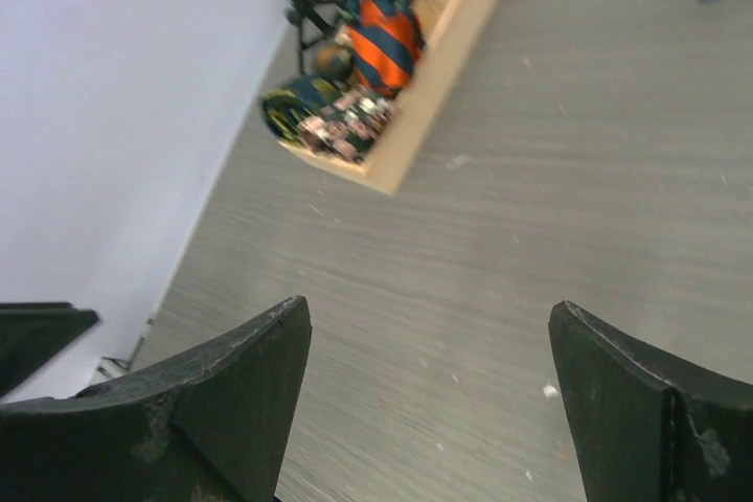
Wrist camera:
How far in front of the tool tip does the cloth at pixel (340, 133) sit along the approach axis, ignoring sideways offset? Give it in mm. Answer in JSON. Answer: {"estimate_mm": 285}
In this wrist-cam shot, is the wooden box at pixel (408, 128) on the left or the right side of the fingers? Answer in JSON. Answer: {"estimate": "left"}
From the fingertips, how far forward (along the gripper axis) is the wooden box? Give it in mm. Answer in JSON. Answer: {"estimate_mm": 323}
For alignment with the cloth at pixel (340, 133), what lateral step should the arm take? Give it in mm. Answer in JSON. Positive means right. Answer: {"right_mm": -89}
